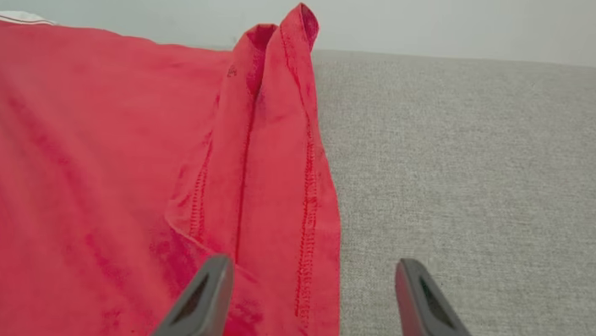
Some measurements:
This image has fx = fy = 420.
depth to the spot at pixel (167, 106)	27.4 cm
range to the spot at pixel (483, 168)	22.9 cm
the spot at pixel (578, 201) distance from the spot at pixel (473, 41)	46.2 cm
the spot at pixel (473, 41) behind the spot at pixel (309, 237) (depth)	42.9 cm
